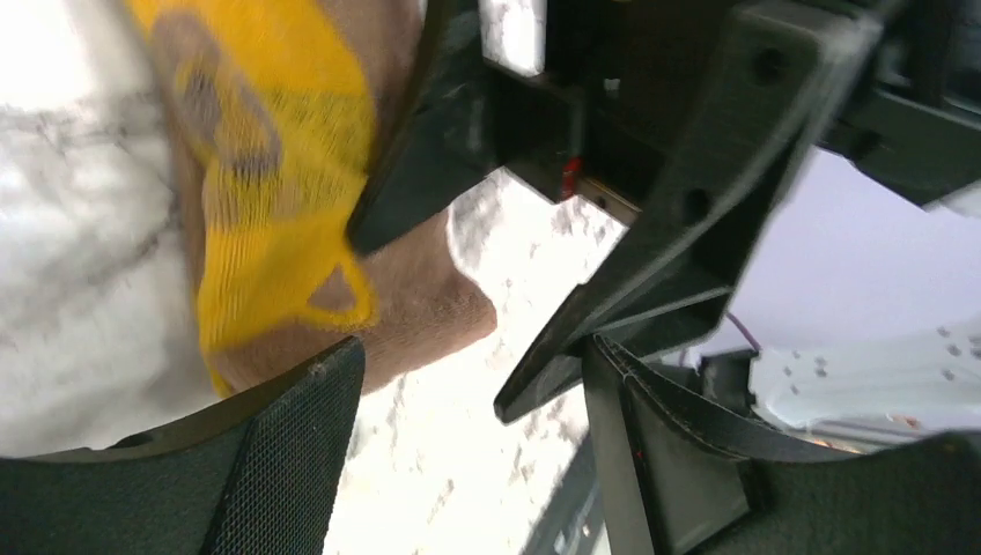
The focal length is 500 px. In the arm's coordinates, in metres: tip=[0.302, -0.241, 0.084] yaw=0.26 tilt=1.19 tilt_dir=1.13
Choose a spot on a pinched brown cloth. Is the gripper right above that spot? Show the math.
Pinched brown cloth: pixel (284, 72)
Where the gripper would land: (470, 346)
Offset right in the picture ≈ -0.011 m
Offset up in the picture ≈ 0.089 m
Picture right, in the arm's axes = (cos(yaw), sin(yaw)) = (cos(0.26), sin(0.26)) = (0.966, 0.257)
Picture up, in the arm's axes = (-sin(yaw), cos(yaw)) = (-0.257, 0.966)
Move = offset right * picture right + offset up * picture up = -0.011 * (0.966, 0.257) + 0.089 * (-0.257, 0.966) = (-0.033, 0.083) m
New position = tip + move = (0.302, -0.241) + (-0.033, 0.083) = (0.269, -0.158) m
Length of the move = sqrt((-0.033)^2 + 0.083^2) = 0.089 m
Lined up (within 0.02 m)? 0.089 >= 0.02, so no
